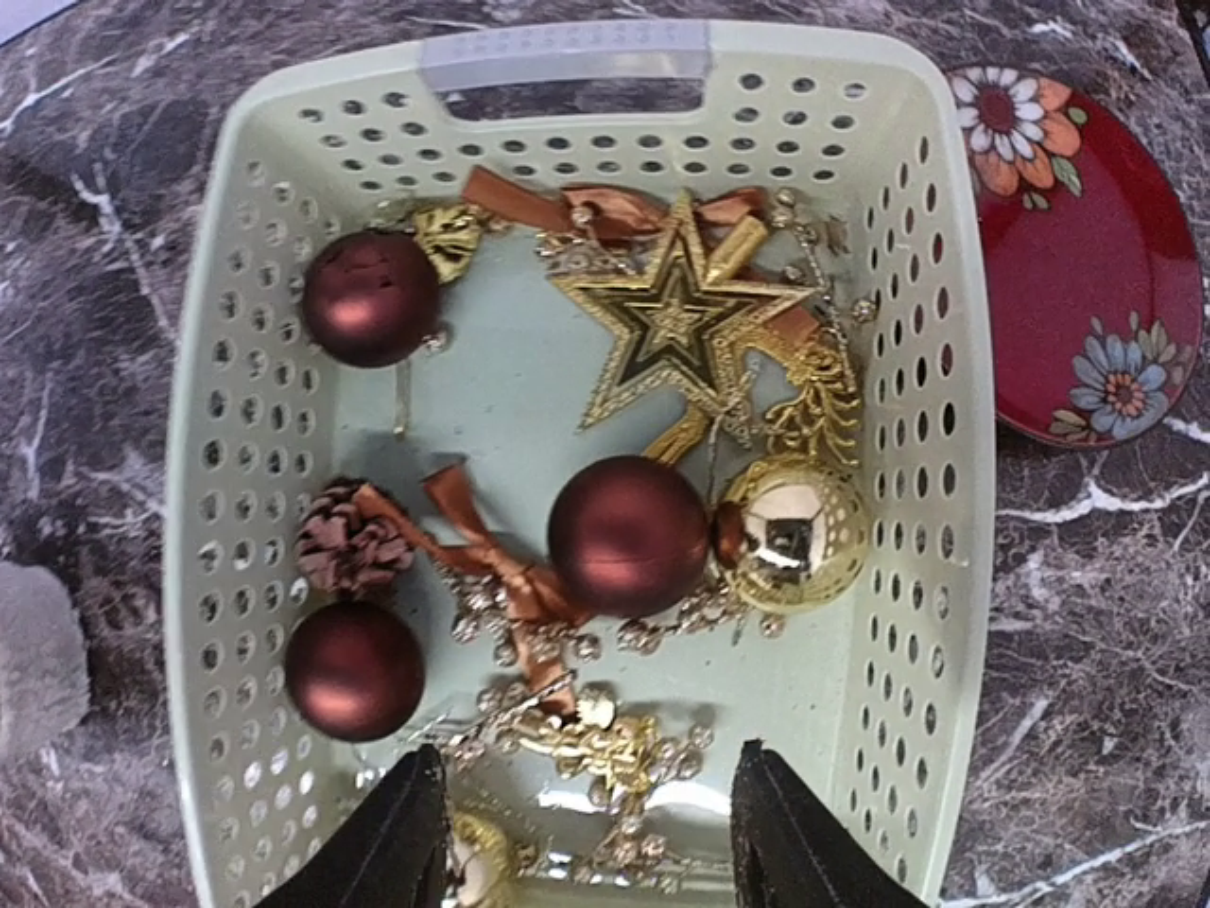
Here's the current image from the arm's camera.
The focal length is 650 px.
### Is the dark red bauble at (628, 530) under 1.3 inches wide? (yes/no)
No.

### To reach the star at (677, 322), which vertical direction in the picture must the gold ball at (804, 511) travel?
Up.

### On the screen, which way vertically is the star from the dark red bauble? Up or down?
Up.

